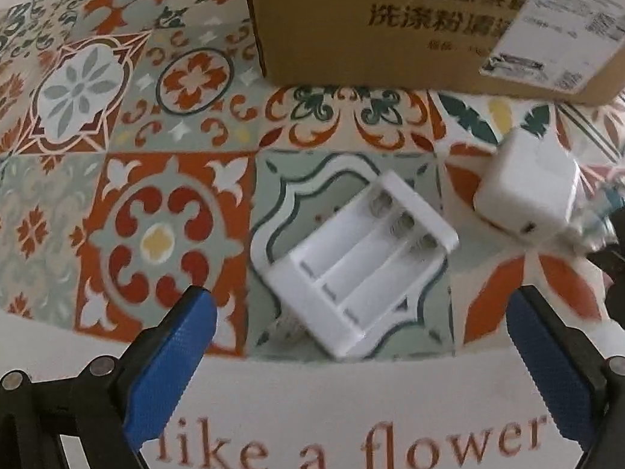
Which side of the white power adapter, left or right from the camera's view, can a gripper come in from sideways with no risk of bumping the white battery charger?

Right

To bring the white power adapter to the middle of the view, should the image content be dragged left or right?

Left

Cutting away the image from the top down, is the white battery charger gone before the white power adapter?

No

